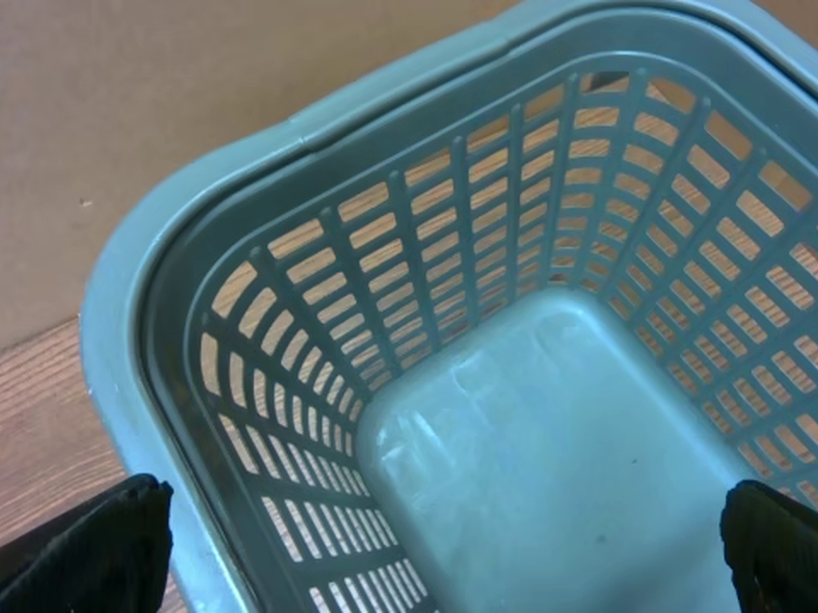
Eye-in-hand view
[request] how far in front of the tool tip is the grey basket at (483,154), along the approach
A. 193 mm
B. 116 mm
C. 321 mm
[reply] A.
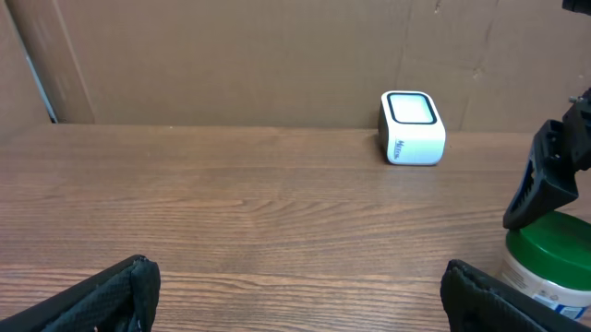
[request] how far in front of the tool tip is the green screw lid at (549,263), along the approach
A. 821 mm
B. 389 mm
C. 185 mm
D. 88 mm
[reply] D.
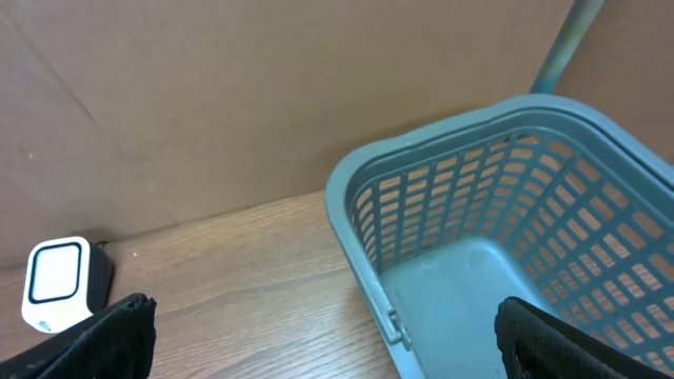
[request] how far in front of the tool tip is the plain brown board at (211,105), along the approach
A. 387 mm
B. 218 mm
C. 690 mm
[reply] A.
